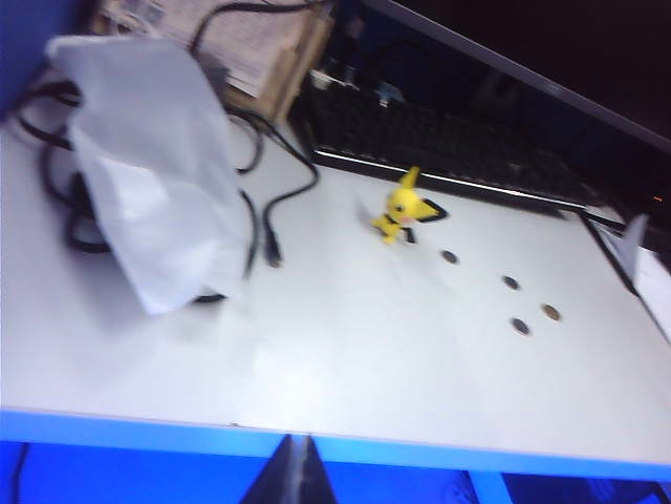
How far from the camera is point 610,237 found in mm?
718

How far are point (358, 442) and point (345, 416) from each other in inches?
0.63

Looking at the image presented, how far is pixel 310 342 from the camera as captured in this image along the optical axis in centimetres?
30.4

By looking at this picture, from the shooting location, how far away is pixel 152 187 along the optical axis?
0.307 meters

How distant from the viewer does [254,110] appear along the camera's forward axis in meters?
0.484

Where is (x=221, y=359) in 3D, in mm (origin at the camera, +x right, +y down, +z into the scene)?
(-69, 59, 267)

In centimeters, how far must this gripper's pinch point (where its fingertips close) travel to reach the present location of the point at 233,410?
16.6

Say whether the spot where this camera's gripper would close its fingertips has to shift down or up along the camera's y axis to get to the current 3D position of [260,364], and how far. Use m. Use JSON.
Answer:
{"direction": "down", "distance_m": 0.026}

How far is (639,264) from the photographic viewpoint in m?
0.685

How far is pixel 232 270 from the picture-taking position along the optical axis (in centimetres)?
28.8

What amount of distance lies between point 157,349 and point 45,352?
5.1cm

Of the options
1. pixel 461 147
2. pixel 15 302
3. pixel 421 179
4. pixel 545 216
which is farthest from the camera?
pixel 545 216

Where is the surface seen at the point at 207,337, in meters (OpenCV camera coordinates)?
(-0.079, 0.048, 0.273)

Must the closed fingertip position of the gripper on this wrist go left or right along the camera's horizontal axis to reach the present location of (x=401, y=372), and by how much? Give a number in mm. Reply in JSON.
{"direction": "right", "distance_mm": 47}

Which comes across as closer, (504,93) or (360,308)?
(360,308)

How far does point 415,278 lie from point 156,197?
0.219 metres

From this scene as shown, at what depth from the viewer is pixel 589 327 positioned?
48.6 cm

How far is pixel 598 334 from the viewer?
0.482 metres

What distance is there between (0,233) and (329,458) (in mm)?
219

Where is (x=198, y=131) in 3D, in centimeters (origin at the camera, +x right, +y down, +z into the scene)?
(-10.6, -8.8, 34.7)

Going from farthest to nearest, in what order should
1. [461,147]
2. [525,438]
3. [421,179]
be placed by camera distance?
[461,147] > [421,179] > [525,438]

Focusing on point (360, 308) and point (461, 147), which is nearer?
point (360, 308)

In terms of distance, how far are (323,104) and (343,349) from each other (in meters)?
0.310

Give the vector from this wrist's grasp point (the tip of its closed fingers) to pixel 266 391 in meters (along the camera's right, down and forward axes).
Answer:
(-0.034, 0.038, 0.169)

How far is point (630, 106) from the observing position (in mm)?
656

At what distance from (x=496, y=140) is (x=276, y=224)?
1.391ft
